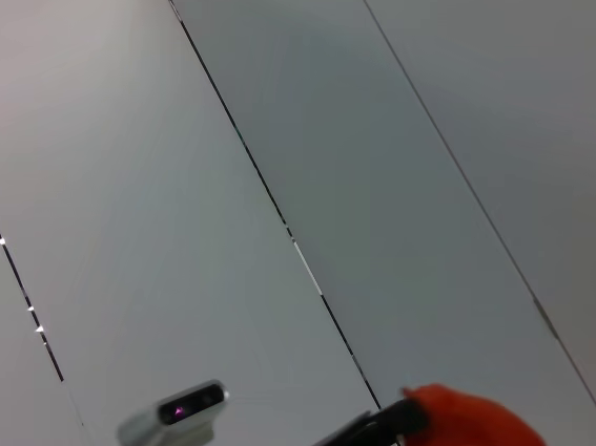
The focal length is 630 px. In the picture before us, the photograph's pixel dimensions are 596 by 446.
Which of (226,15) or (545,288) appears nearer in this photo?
(545,288)

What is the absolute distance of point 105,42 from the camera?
1090mm

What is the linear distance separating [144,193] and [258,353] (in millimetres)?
311

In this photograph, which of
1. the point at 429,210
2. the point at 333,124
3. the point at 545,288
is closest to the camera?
the point at 545,288

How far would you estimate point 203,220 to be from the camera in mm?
1036

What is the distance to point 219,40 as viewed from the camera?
3.472 feet

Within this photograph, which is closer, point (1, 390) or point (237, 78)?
point (1, 390)

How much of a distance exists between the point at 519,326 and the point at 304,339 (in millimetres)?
391

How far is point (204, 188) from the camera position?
1056 mm

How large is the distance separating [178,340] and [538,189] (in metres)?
0.569

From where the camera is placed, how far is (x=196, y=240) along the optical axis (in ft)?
3.349

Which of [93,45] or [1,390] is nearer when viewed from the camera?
[1,390]

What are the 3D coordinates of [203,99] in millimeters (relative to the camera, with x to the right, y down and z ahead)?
(-164, -216, 1112)

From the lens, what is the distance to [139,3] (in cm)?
113.1

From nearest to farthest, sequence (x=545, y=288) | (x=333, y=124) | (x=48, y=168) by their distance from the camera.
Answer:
(x=545, y=288) < (x=333, y=124) < (x=48, y=168)

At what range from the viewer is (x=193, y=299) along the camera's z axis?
987mm

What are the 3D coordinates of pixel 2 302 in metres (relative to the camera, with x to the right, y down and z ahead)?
(-0.411, 0.111, 0.904)

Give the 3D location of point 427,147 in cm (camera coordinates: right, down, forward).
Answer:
(15.2, -8.9, 74.8)

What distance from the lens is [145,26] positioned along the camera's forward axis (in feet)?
3.681

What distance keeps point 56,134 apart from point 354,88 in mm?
492

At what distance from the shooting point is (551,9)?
56.5 centimetres

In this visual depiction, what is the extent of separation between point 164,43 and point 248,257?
41.0 cm

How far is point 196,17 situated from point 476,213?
0.633m
